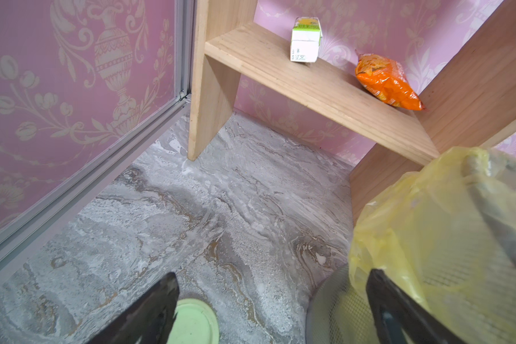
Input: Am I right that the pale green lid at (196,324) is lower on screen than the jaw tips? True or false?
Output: true
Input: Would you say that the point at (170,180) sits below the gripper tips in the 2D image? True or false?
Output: false
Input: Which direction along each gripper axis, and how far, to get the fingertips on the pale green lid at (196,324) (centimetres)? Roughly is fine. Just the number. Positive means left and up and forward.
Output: [10, -18, 7]
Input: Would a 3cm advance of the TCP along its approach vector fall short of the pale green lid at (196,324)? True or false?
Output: true
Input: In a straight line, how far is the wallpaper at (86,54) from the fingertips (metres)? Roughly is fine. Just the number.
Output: 0.40
